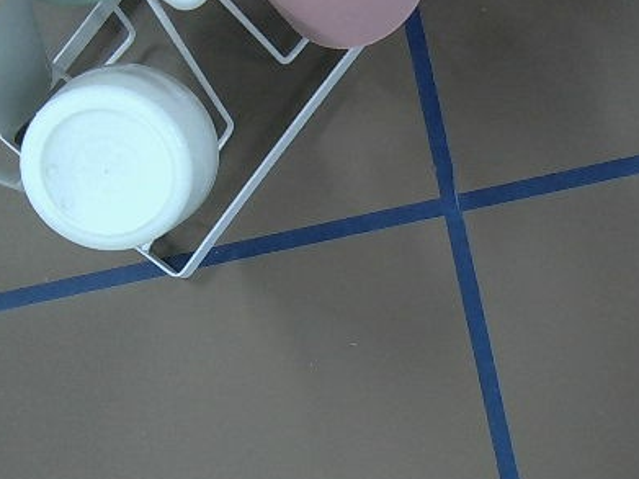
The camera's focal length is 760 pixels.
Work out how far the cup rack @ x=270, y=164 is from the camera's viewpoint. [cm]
42.4
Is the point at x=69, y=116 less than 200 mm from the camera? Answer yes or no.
no
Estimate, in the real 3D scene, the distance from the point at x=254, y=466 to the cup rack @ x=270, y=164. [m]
0.165
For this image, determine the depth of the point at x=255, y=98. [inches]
16.9
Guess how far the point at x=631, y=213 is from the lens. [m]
0.395
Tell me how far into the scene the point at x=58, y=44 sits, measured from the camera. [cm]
44.8
